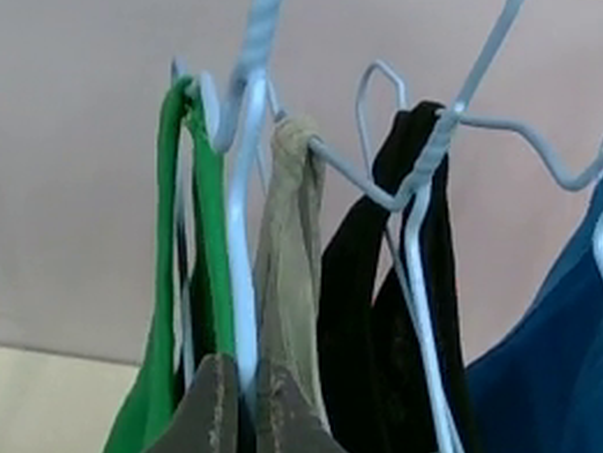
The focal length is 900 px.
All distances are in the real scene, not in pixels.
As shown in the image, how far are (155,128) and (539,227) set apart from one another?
0.293 metres

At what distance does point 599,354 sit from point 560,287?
1.93 inches

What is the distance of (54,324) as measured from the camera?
798 millimetres

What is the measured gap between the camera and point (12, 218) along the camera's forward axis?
71.7 centimetres

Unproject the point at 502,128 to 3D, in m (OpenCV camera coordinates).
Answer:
(0.136, -0.066, 0.620)

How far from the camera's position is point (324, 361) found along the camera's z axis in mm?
406

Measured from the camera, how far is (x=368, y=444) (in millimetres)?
377

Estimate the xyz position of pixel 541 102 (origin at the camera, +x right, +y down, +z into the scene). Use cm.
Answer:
(16.0, -8.2, 61.1)

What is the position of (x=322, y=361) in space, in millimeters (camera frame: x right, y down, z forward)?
(9, 61, 406)

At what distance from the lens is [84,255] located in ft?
2.420

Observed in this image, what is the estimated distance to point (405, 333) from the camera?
0.402 metres

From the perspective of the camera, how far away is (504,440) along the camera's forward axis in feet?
1.481

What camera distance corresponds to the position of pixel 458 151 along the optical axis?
2.104 ft

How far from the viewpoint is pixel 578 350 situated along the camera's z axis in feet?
1.312

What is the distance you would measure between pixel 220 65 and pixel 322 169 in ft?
0.879

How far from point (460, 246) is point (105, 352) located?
0.339 m
